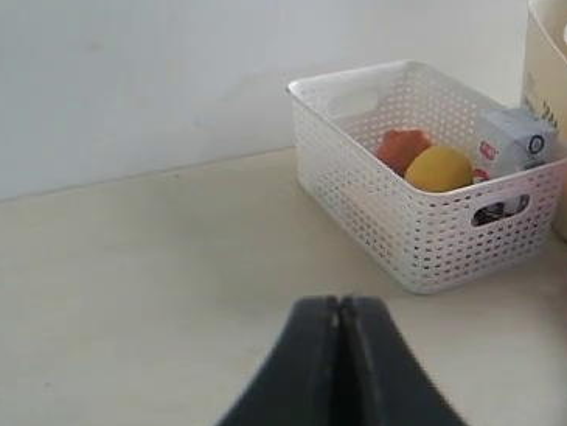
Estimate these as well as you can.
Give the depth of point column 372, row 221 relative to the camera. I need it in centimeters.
56.9

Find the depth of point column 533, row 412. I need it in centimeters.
45.7

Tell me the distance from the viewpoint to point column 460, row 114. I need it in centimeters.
65.3

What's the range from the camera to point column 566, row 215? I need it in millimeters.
591

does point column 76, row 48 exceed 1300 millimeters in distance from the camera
No

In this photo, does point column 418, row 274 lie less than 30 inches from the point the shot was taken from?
Yes

